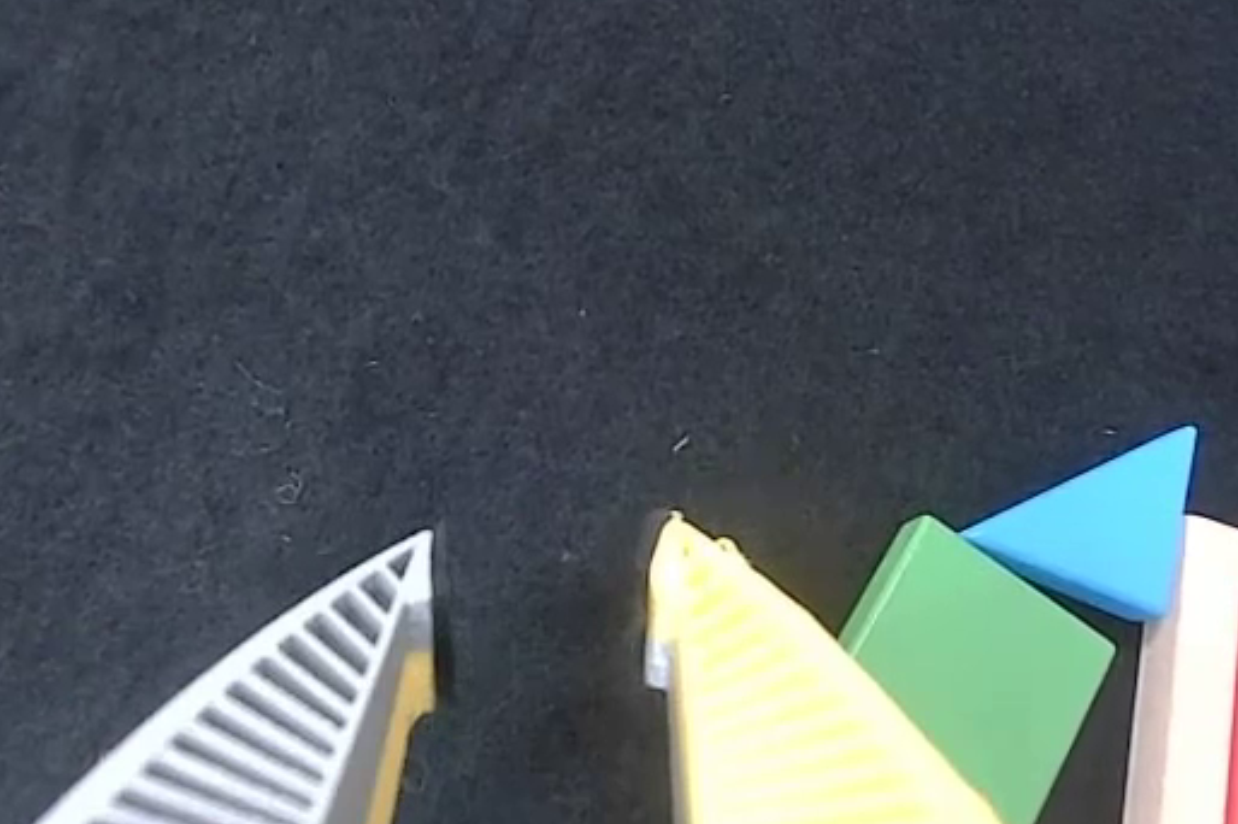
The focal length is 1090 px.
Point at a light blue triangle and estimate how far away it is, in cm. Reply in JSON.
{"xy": [1099, 526], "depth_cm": 17.6}
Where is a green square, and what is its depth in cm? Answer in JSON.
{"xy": [976, 656], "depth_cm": 16.2}
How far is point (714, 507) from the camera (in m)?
0.176
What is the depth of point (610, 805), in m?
0.160
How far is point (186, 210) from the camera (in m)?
0.181
